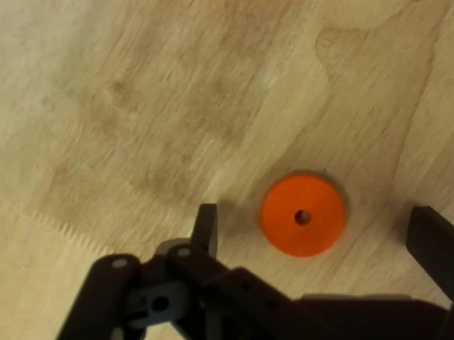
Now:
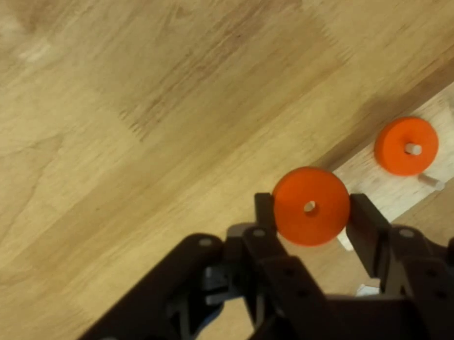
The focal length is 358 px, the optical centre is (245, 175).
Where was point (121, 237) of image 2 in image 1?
out of view
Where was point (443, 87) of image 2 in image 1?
out of view
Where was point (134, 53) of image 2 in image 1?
out of view
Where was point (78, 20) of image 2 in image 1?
out of view
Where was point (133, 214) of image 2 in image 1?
out of view
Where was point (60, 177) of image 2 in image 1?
out of view
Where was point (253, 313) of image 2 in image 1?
on the gripper
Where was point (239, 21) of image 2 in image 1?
out of view
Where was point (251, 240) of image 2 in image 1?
on the gripper
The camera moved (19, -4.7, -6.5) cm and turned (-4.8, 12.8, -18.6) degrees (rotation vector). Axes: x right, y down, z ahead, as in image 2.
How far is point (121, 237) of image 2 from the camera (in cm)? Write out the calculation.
Match in image 1: out of view, so can't triangulate
Estimated depth ≈ 23.9 cm
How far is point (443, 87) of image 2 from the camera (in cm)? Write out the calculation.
Match in image 1: out of view, so can't triangulate
Estimated depth ≈ 22.6 cm
